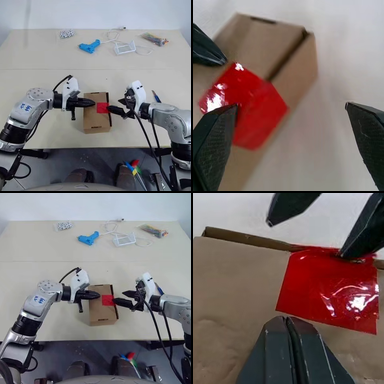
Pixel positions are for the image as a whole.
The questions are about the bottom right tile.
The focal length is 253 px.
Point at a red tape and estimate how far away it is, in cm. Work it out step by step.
Position in the image: (331, 289)
Edges: (283, 276), (378, 296)
Size in the image = √((378 − 283)² + (296 − 276)²) = 97 px
Physical size ≈ 4.4 cm
Depth = focal length × physical size ÷ size in the image = 253 × 4.4 ÷ 97 = 11.5 cm
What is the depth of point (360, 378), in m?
0.095
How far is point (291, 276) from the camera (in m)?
0.118
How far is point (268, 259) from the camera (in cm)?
12.3
